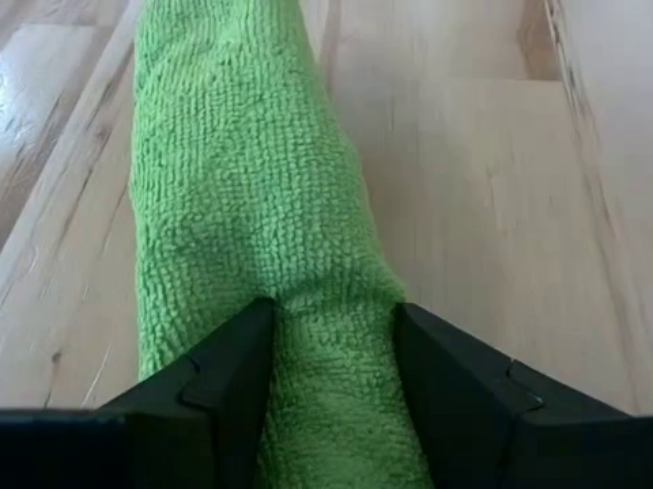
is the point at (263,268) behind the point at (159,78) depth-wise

no

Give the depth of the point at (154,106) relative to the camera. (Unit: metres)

0.121

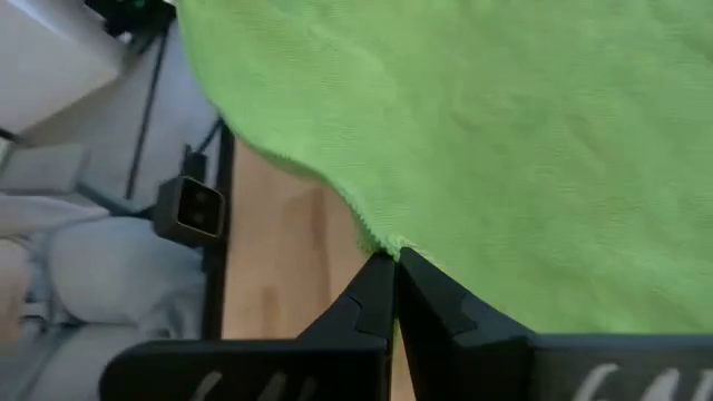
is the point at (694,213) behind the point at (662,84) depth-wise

no

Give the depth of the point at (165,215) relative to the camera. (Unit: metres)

0.281

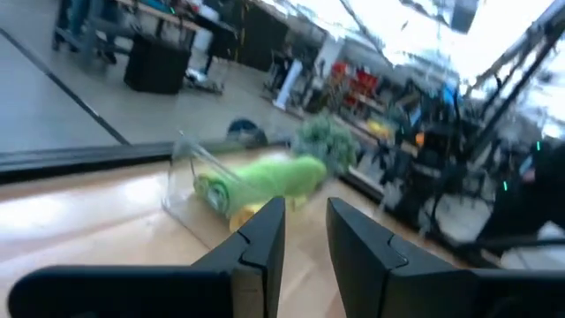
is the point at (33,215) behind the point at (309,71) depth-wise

no

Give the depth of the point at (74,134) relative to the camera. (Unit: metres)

1.942

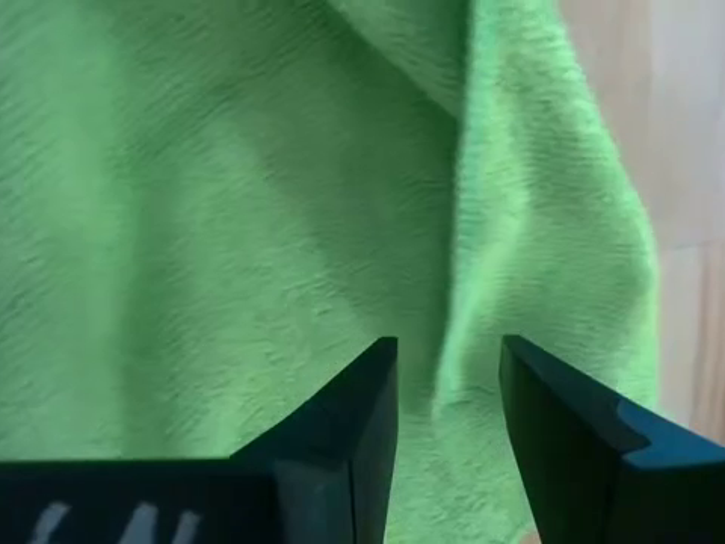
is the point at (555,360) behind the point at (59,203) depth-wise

no

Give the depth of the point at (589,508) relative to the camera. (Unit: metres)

0.063

